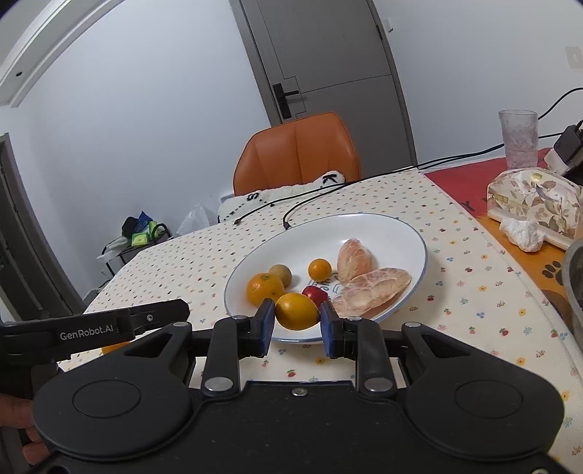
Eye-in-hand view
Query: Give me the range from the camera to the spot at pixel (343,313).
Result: About 0.214 metres from the camera.
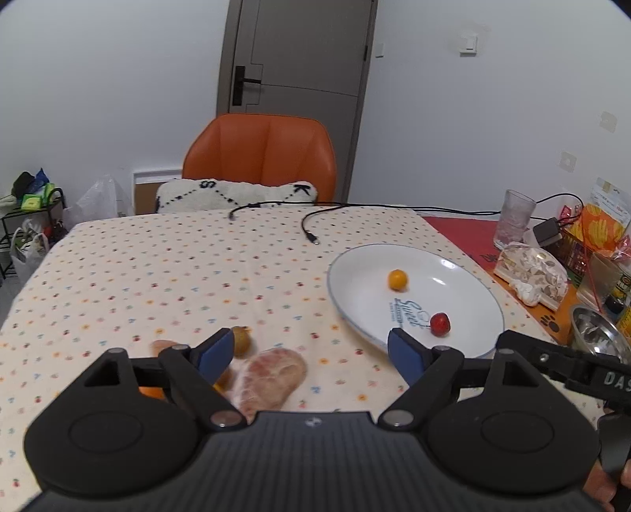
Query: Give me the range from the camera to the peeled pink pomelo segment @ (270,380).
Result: About 0.212 metres from the camera.
